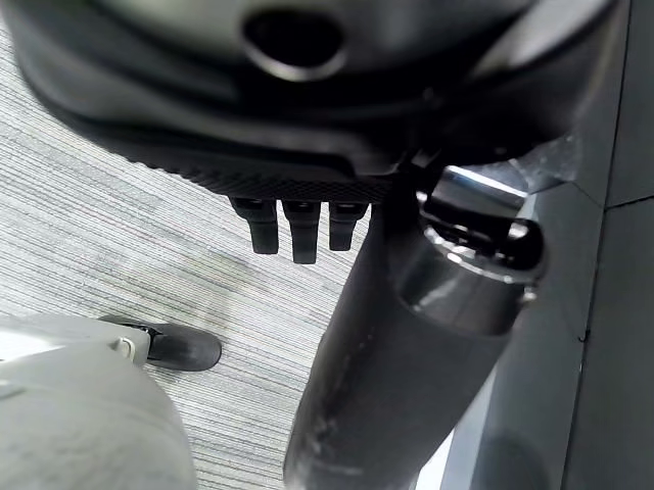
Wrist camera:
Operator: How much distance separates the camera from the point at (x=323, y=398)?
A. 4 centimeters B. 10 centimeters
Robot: B
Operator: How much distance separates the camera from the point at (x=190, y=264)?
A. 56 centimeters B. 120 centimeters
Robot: A
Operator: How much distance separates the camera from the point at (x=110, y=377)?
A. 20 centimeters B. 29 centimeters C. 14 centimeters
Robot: C
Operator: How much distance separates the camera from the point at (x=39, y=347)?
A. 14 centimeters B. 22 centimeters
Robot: B
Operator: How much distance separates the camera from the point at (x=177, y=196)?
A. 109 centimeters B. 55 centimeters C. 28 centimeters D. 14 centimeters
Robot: B
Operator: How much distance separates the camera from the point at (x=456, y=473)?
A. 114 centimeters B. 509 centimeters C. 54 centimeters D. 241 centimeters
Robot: C
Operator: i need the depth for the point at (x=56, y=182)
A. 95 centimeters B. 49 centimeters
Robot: B
